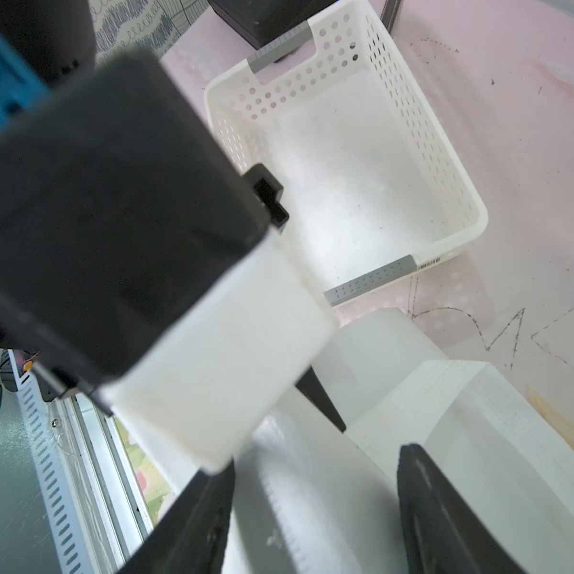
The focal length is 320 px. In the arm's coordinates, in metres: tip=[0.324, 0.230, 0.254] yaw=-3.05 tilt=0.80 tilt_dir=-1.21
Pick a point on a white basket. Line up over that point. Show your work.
White basket: at (382, 204)
Going straight down, the gripper lands at: (379, 411)
Error right in the image ≈ 0.014 m
Error up in the image ≈ 0.208 m
Image right, in the arm's axes = (cos(yaw), sin(yaw)) = (cos(-3.05), sin(-3.05)) = (-0.996, -0.091)
Image up, in the arm's axes = (-sin(yaw), cos(yaw)) = (0.091, -0.996)
Move = error right · image right + error up · image up = 0.014 · (-0.996, -0.091) + 0.208 · (0.091, -0.996) = (0.005, -0.208) m
New position = tip + move = (0.324, 0.230) + (0.005, -0.208) = (0.329, 0.022) m
Distance to move = √(0.005² + (-0.208)²) = 0.208 m
Lined up before the move (within 0.02 m)? 0.208 ≥ 0.02, so no
